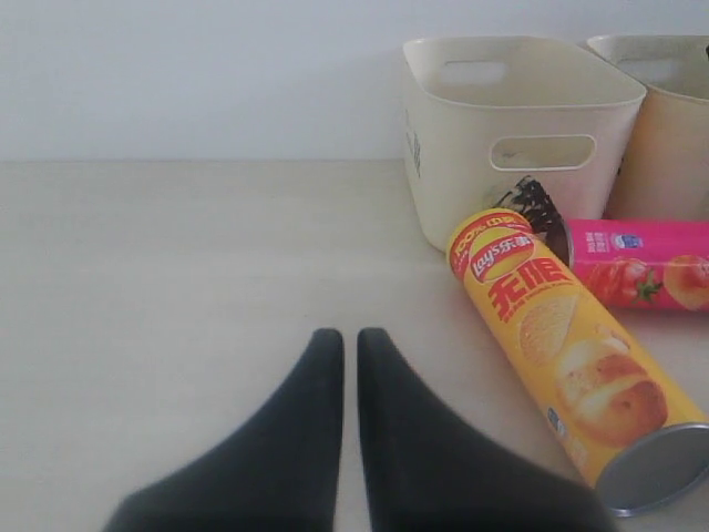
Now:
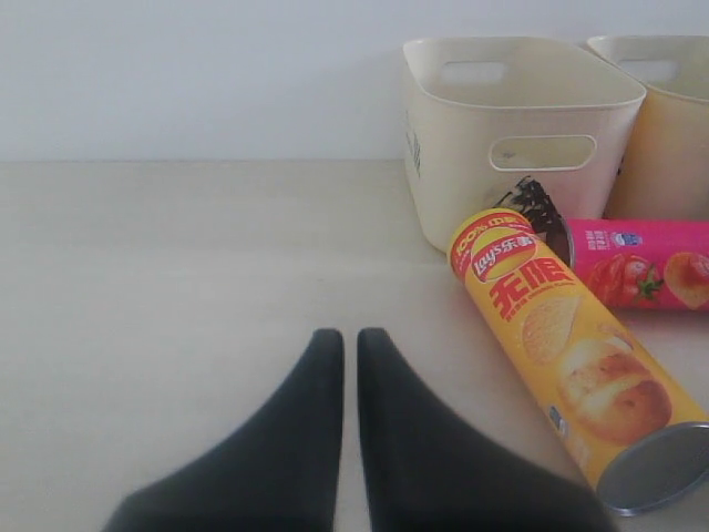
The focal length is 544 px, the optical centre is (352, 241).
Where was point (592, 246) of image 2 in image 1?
[591, 248]
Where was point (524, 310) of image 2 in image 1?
[522, 311]
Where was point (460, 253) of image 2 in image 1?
[458, 253]
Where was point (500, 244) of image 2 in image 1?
[498, 244]
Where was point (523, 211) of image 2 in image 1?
[523, 211]
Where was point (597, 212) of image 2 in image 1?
[597, 212]
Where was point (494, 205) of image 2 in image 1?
[494, 205]
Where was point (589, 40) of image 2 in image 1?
[589, 40]
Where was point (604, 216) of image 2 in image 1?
[603, 217]
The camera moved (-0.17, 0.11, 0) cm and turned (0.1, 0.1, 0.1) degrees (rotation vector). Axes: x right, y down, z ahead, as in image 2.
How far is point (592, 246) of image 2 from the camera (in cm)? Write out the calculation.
Same point in image 1: (591, 248)
Lens distortion: small
Corrected for the turn = (591, 248) rotated by (-0.1, -0.1, -0.1) degrees = (590, 249)
Parallax in y = 249 − 246 = 3 px, too small to triangulate
Depth by eye ≈ 40.0 cm
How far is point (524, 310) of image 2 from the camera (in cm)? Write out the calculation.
Same point in image 1: (522, 311)
Lens distortion: small
Corrected for the turn = (522, 311) rotated by (-0.1, -0.1, -0.1) degrees = (521, 312)
Parallax in x = 521 − 524 = -3 px, too small to triangulate
Depth by eye ≈ 34.7 cm
